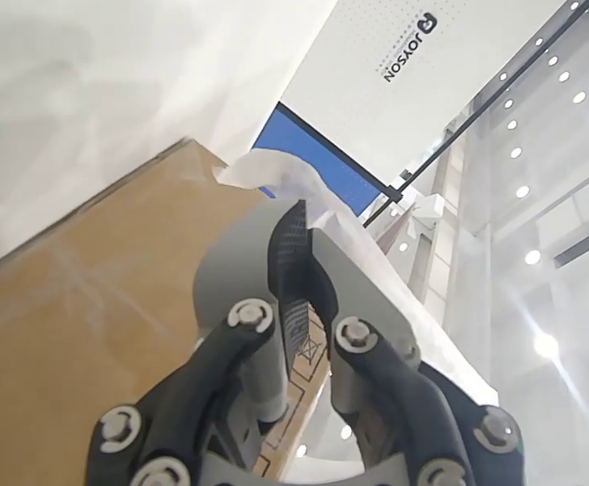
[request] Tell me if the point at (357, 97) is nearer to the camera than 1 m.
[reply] No
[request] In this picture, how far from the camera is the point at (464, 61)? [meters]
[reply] About 1.97 m
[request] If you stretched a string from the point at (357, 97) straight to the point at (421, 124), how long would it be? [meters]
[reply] About 0.42 m
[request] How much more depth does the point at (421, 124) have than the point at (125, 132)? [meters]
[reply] About 2.06 m
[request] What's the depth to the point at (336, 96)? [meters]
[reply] About 2.35 m
